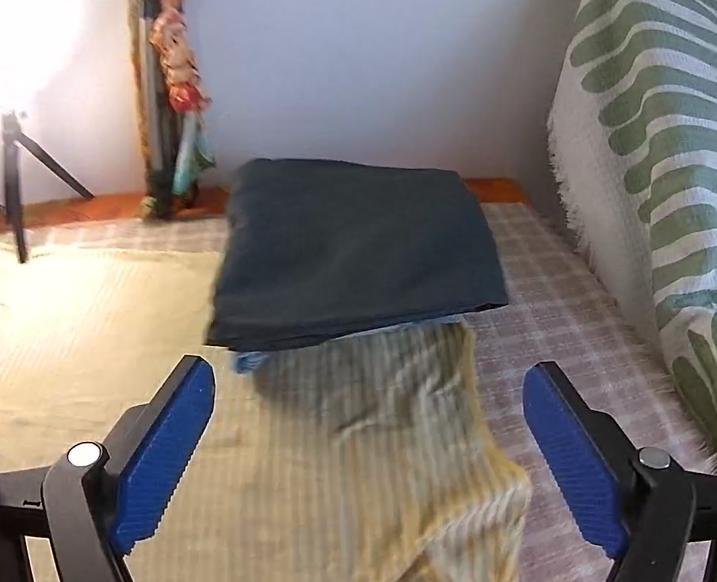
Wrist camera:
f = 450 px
Q: Is point (452,59) or is point (457,464) the farther one from the camera?
A: point (452,59)
Q: Is point (308,133) or is point (373,281) the farther one from the camera?
A: point (308,133)
Q: Is point (281,558) or is point (653,297) the farther one from the camera?
A: point (653,297)
Q: Determine the distance from point (653,297) to point (308,133). Answer in mm. Just the number.
A: 500
Q: For this image, is point (464,239) less than 900 millimetres away from the camera?
A: yes
Q: Measure the straight-line distance from point (373,281) to point (457,464). Answer in mm. Just the number.
A: 161
